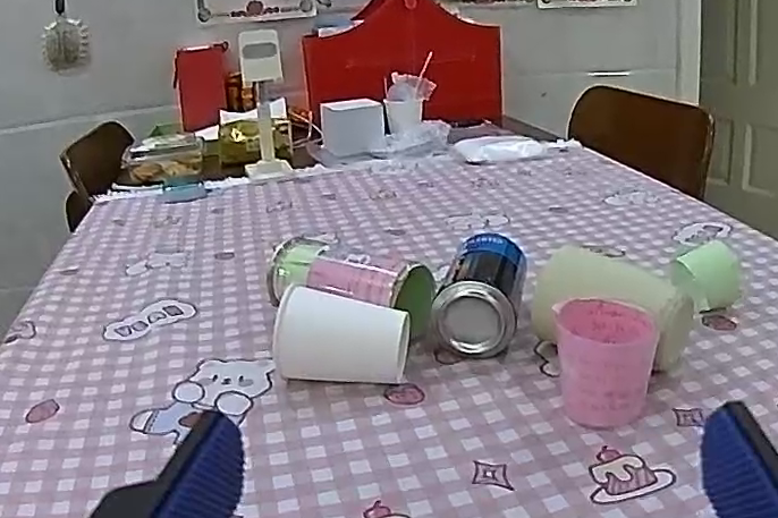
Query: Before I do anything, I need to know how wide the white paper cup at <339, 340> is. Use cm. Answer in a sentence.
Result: I'd estimate 6.0 cm.
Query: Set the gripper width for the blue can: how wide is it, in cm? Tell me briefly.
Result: Looks like 6.1 cm.
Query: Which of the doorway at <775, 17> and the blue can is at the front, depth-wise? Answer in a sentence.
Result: It's the blue can.
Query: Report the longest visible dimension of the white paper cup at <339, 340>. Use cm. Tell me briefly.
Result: Best guess, 9.3 cm.
